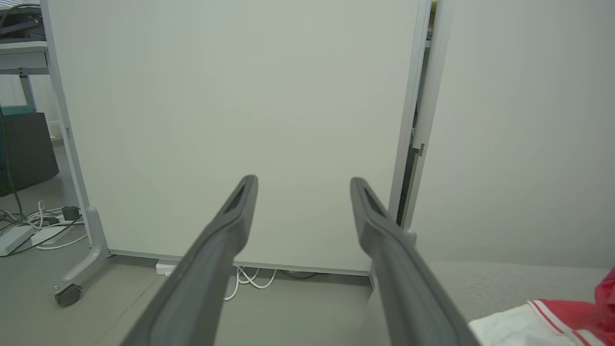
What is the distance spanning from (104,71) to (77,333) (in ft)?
2.360

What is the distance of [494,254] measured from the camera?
2.308ft

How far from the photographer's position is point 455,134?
60.0 centimetres

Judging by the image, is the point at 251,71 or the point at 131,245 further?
the point at 131,245

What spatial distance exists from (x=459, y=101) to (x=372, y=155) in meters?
0.250

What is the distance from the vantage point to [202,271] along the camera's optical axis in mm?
65

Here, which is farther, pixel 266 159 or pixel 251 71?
pixel 266 159

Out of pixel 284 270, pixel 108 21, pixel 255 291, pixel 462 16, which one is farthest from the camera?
pixel 284 270

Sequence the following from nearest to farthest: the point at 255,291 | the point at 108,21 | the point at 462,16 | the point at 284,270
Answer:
the point at 462,16
the point at 108,21
the point at 255,291
the point at 284,270

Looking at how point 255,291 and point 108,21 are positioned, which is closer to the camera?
point 108,21

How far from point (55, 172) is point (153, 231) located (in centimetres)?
174.1

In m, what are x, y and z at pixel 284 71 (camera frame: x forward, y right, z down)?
(0.587, -0.052, -0.251)

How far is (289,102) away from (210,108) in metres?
0.215

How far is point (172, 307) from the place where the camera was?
0.055 metres

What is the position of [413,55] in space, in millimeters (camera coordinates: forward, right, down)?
(552, 258, -278)

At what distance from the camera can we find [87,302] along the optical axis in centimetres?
68.8

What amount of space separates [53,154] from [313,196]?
2.226 meters

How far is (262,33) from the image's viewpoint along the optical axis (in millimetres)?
563

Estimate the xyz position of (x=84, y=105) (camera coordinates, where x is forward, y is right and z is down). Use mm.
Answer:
(655, -640, -193)

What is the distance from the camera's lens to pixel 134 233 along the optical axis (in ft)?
2.586

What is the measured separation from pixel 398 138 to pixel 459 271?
1.138 feet

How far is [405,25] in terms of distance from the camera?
532mm

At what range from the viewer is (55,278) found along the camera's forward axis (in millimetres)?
770
